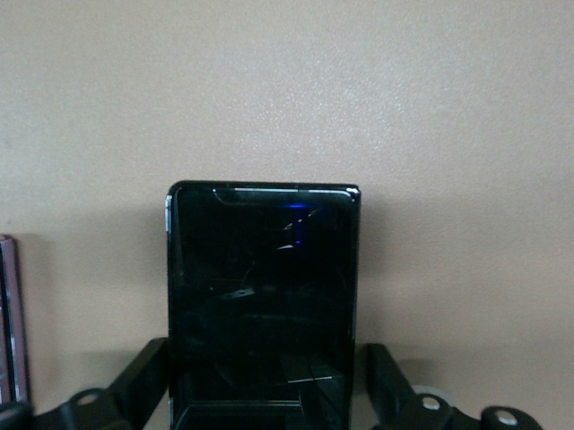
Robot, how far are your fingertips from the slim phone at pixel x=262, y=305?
~0.048 meters

